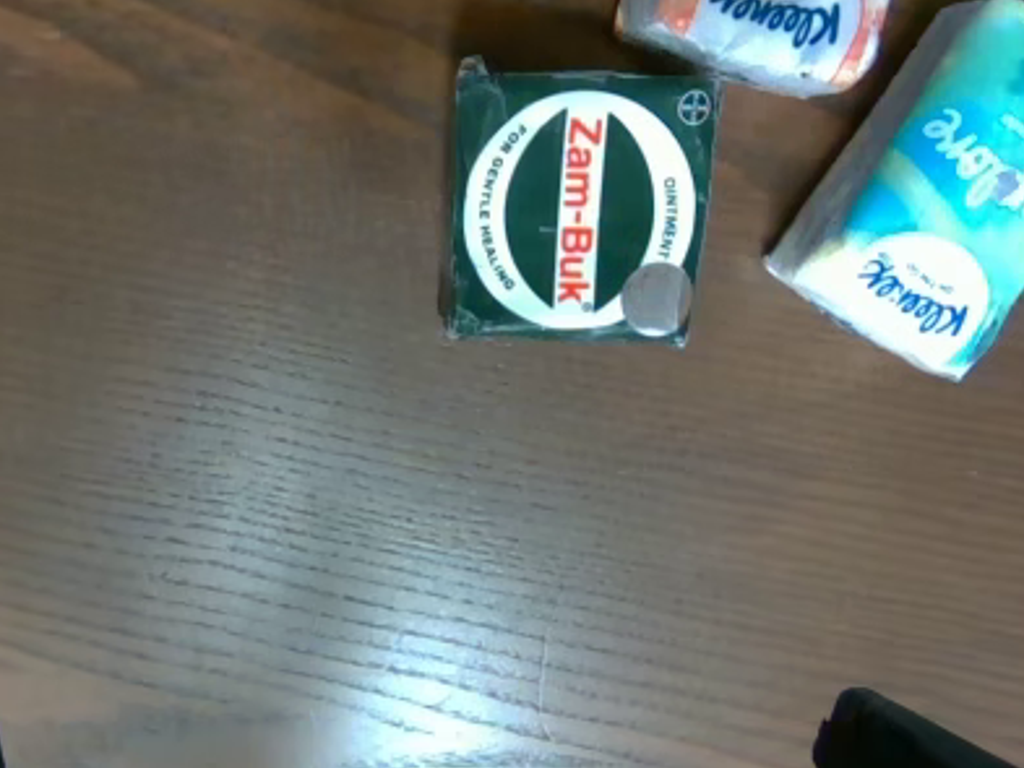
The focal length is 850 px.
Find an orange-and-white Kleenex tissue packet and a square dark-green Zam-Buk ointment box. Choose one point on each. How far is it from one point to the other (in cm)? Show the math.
Orange-and-white Kleenex tissue packet: pixel (777, 27), depth ≈ 18.6 cm
Square dark-green Zam-Buk ointment box: pixel (582, 180), depth ≈ 20.0 cm
Gap in the image plane ≈ 5.0 cm
Depth gap = 20.0 − 18.6 = 1.4 cm
Distance = √(gap in the image plane² + depth gap²) = √(5.0² + 1.4²) = 5.2 cm
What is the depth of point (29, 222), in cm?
23.0
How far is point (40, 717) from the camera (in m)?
0.274
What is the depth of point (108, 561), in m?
0.257
